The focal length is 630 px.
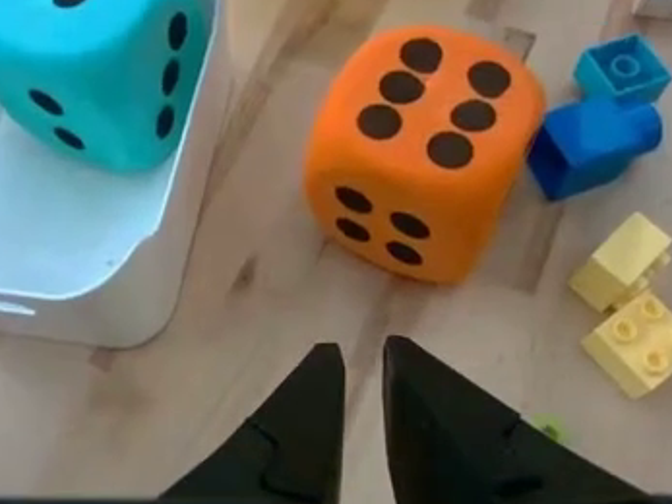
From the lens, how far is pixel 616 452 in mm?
261

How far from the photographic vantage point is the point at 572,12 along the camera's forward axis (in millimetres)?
368

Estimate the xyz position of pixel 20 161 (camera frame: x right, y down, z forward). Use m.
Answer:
(-0.169, -0.048, 0.326)

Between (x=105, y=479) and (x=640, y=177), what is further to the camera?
(x=640, y=177)

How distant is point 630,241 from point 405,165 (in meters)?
0.110

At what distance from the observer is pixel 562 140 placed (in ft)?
0.953

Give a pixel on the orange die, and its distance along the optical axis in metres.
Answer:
[425,156], 0.227 metres

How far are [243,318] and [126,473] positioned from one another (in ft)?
0.272

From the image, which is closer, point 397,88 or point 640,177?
point 397,88

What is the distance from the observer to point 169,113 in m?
0.301

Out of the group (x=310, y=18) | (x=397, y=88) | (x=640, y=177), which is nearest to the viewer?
(x=397, y=88)

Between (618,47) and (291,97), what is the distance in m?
0.171

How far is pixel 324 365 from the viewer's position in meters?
0.094

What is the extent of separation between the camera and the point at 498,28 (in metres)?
0.363

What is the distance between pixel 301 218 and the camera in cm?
31.2

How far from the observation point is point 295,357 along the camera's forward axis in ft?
0.922

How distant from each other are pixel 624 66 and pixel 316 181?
0.607ft

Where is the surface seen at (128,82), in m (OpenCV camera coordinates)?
(-0.090, -0.073, 0.266)
